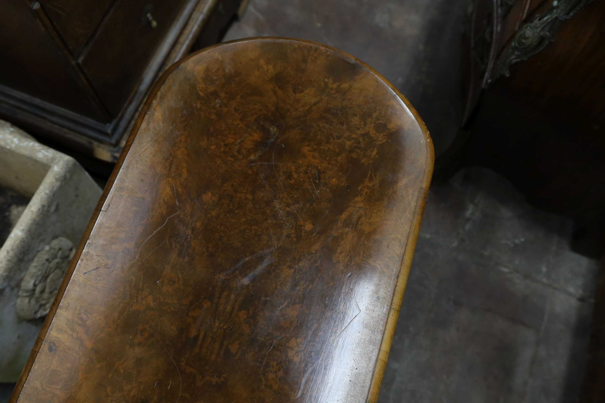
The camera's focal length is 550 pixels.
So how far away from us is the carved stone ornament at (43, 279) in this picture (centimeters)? I'd estimate 102.6 centimeters.
